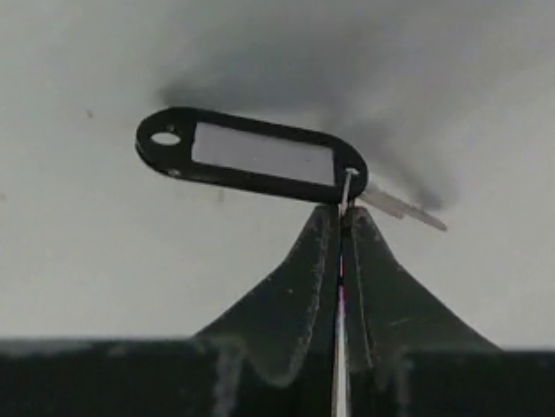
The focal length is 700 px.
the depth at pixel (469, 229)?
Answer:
That's 20.1 centimetres.
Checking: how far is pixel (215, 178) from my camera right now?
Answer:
I'd estimate 14.5 centimetres.
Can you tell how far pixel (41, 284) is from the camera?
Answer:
Somewhere near 19.6 centimetres.
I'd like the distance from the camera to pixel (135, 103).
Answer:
Around 15.1 centimetres.
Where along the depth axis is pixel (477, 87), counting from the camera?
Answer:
Around 15.8 centimetres.
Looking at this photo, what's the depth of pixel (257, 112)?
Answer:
It's roughly 15.7 centimetres from the lens.
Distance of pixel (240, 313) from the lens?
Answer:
Somewhere near 9.0 centimetres.
